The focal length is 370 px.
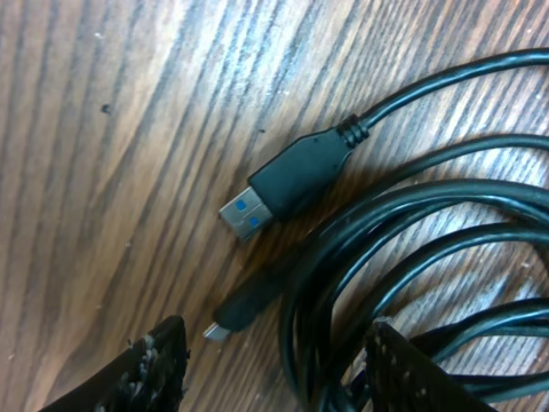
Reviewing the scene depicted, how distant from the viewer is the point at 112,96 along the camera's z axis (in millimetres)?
110

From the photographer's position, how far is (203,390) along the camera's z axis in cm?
12.8

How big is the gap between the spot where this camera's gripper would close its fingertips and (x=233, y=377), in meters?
0.042

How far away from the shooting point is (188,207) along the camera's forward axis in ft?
0.379

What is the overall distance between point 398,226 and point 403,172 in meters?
0.016

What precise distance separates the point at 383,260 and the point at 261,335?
0.047 metres

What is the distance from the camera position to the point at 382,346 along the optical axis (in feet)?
0.270

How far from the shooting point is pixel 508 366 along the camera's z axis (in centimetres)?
12.2

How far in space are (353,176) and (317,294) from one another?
0.037m

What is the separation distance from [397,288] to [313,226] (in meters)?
0.031

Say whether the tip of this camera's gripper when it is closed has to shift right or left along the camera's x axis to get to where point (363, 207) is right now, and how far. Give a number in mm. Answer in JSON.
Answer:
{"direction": "right", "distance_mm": 23}

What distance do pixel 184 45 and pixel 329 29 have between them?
0.136 ft

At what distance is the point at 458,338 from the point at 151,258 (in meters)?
0.097

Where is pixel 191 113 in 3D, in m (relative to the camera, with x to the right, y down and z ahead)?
(-0.024, -0.027, 0.110)

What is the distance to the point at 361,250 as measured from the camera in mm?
106

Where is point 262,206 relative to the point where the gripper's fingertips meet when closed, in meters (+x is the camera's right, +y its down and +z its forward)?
(-0.005, -0.034, 0.013)

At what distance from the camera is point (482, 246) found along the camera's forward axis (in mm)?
114

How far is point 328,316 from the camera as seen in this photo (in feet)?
0.365

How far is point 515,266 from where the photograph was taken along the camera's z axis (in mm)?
115

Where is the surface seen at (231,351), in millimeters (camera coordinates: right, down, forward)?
(-14, 49, 124)

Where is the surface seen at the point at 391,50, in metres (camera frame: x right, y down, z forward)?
(0.033, -0.044, 0.104)

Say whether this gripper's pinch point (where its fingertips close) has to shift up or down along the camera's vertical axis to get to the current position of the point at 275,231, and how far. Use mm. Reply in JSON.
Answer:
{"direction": "up", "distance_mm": 26}
